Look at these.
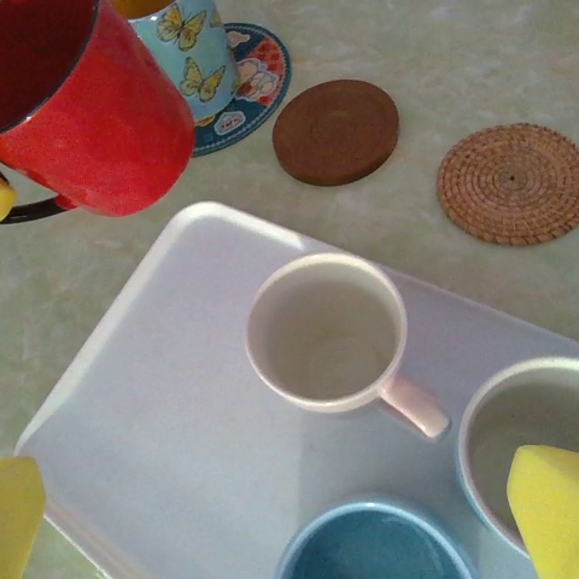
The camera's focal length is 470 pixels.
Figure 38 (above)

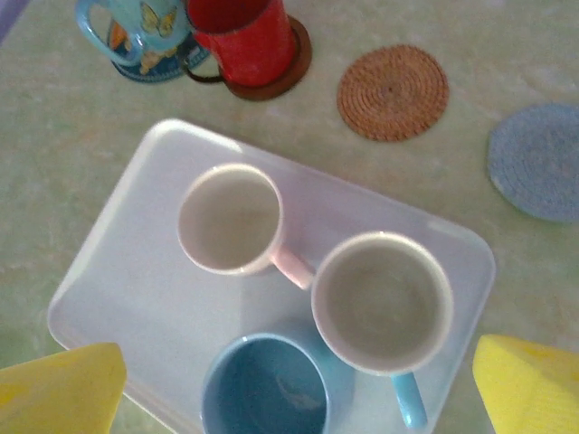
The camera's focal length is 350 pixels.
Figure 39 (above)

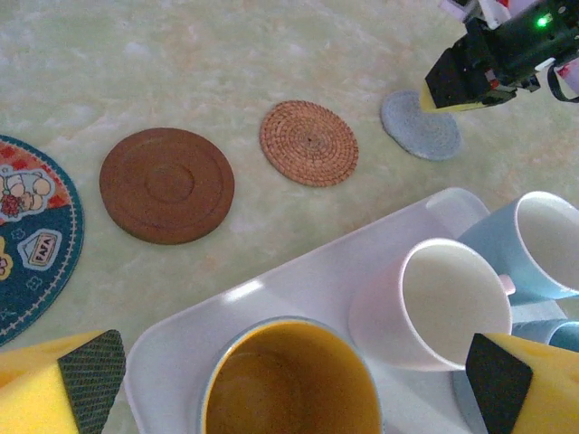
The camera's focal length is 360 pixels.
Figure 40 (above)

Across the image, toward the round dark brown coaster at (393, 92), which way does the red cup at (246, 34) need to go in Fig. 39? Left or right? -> right
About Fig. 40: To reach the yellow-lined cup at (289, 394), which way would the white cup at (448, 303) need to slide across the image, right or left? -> left
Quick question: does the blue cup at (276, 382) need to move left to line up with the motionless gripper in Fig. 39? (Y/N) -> N
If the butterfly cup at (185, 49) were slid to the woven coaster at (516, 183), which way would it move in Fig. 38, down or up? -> down
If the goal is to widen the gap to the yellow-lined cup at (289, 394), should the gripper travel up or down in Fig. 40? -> up
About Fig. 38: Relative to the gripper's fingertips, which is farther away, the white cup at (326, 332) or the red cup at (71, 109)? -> white cup
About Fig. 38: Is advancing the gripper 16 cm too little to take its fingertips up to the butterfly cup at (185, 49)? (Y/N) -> Y
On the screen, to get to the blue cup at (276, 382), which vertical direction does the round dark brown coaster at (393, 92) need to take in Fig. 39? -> down
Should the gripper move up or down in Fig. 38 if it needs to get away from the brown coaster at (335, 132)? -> down
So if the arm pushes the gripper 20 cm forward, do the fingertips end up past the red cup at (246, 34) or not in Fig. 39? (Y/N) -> N
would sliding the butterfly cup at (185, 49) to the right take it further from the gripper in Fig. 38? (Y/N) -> N
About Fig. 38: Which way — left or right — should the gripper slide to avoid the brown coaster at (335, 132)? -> left
